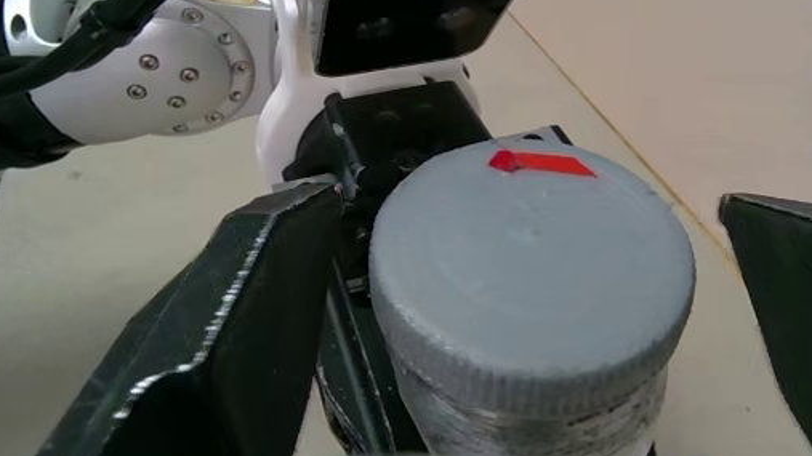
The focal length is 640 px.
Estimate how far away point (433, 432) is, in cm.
8.9
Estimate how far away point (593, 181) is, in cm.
10.2
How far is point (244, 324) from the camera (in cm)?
6.3
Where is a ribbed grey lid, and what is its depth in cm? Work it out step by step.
Location: (532, 274)
Endpoints: (370, 278), (694, 278)
Apparent span = 694 − 370 = 324 px
Real span ≈ 4.5 cm
Distance = focal length × real span ÷ apparent span = 640 × 4.5 ÷ 324 = 8.9 cm
